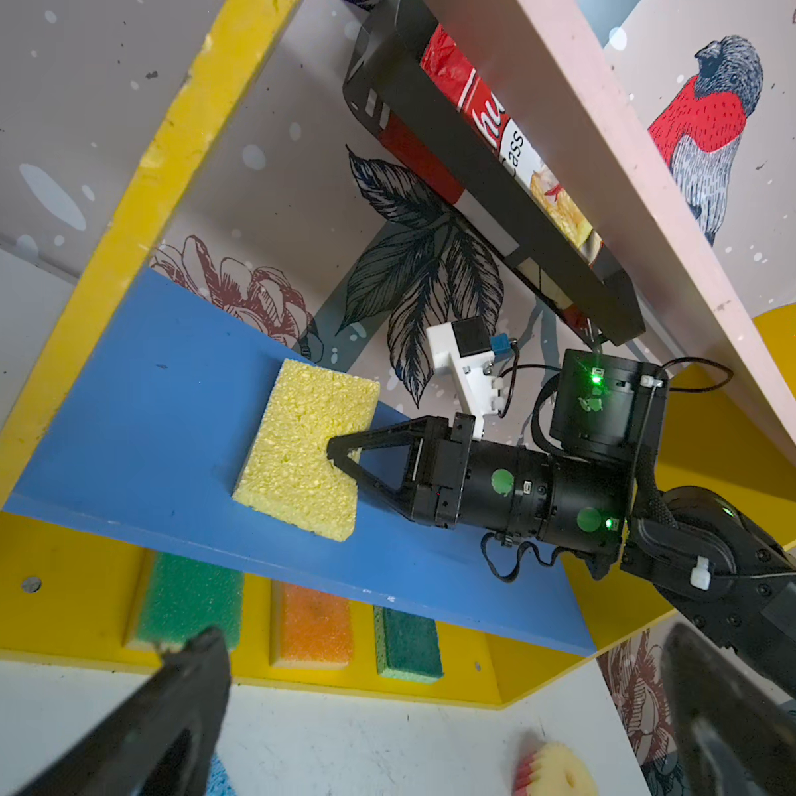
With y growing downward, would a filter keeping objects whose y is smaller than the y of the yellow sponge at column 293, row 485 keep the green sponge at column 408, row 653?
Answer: no
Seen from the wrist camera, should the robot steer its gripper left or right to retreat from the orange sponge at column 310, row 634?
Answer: right
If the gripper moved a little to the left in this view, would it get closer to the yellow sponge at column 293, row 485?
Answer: yes
